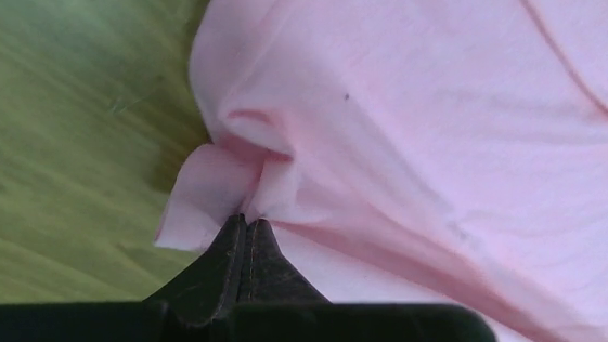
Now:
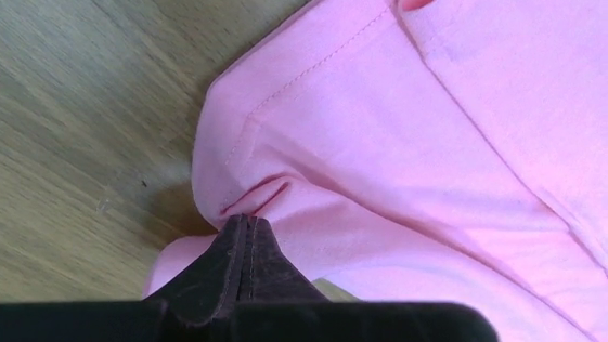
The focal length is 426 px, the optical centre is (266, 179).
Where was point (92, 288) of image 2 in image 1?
[108, 205]
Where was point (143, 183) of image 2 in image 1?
[157, 77]
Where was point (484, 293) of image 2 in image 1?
[531, 208]
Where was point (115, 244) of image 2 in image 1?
[130, 153]
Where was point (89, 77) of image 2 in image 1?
out of view
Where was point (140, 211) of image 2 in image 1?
[156, 113]
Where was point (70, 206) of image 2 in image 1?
[79, 107]
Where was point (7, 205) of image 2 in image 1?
[8, 106]
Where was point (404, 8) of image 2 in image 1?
out of view
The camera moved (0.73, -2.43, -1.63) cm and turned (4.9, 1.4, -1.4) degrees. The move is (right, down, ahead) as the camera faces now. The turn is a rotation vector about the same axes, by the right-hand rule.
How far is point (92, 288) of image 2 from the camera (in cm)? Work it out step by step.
In image 1: (108, 205)
Lens distortion: small
With the camera's turn undone = (108, 205) rotated by (-4.9, -1.4, 1.4) degrees = (94, 238)
Parallax in y = 238 - 288 = -50 px
Pixels from centre = 238 - 179 = 59 px
Depth = (focal length × move down - pixels from centre × move ahead) / parallax = (426 × (-2.43) - 59 × (-1.63)) / (-50) = (-1035.18 - (-96.17)) / (-50) = -939.01 / (-50) = 18.8 cm
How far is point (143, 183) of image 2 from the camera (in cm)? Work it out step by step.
In image 1: (157, 77)
Lens distortion: small
With the camera's turn undone = (157, 77) rotated by (-4.9, -1.4, 1.4) degrees = (150, 112)
Parallax in y = 112 - 183 = -71 px
Pixels from centre = 112 - 179 = -67 px
Depth = (focal length × move down - pixels from centre × move ahead) / parallax = (426 × (-2.43) - (-67) × (-1.63)) / (-71) = (-1035.18 - 109.21) / (-71) = -1144.39 / (-71) = 16.1 cm
